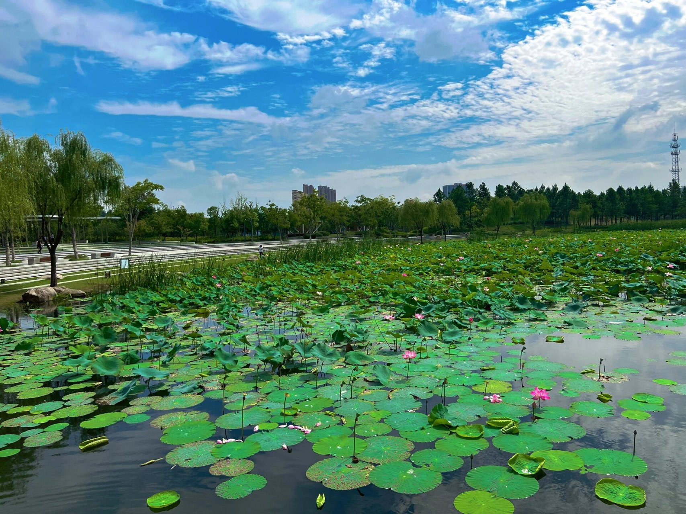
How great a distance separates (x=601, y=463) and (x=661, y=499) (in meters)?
0.27

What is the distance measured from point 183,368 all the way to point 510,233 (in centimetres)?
4872

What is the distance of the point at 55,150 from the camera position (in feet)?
39.5

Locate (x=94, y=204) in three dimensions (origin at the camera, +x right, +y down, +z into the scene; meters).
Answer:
(-8.78, -1.87, 14.32)

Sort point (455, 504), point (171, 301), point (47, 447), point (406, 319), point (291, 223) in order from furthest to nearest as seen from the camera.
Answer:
point (291, 223), point (171, 301), point (406, 319), point (47, 447), point (455, 504)

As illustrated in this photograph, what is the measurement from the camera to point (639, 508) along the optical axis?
1735 millimetres

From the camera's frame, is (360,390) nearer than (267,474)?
No

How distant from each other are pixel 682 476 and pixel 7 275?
1717 centimetres

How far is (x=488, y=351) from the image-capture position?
12.9 feet

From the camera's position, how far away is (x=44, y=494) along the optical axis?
6.79 ft

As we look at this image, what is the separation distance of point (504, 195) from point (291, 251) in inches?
2266

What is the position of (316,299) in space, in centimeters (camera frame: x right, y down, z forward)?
(-49, 79, 753)

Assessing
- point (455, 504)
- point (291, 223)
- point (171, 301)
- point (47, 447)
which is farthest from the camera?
point (291, 223)

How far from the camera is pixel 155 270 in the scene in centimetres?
930

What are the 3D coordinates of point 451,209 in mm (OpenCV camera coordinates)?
(9603, -4195, 36000)

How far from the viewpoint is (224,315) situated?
225 inches

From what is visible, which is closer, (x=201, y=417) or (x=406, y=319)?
(x=201, y=417)

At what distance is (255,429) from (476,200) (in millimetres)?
64691

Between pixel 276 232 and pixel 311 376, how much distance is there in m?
55.9

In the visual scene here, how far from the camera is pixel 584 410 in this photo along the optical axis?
2594mm

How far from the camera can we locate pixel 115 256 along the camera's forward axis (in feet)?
75.7

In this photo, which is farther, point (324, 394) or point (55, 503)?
point (324, 394)

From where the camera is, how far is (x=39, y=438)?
2.59m
